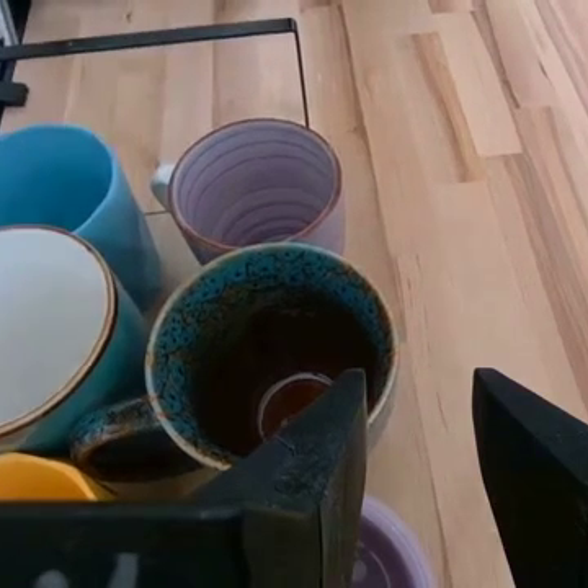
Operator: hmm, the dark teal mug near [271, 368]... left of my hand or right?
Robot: left
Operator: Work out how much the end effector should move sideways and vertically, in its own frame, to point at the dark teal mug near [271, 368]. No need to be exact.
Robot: left by 69 millimetres and down by 87 millimetres
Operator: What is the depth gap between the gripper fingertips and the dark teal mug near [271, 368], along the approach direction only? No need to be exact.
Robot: ~174 millimetres
